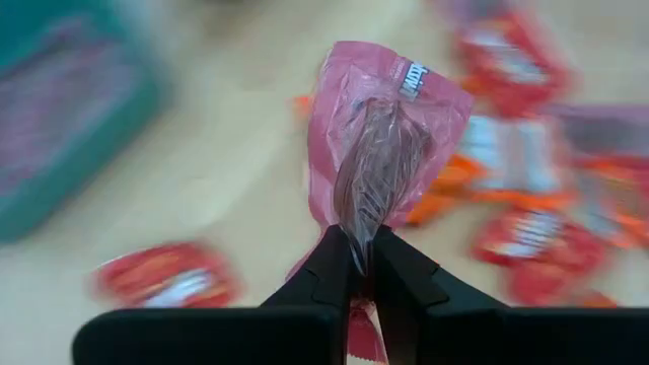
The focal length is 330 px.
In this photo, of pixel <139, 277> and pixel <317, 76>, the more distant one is pixel <317, 76>.
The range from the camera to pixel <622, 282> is 9.3 in.
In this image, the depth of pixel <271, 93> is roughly 10.3 in.
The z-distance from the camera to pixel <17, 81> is 9.4 in.
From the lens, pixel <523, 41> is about 10.8 in away.
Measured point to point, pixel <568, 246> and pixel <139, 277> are 11.6 in apart.
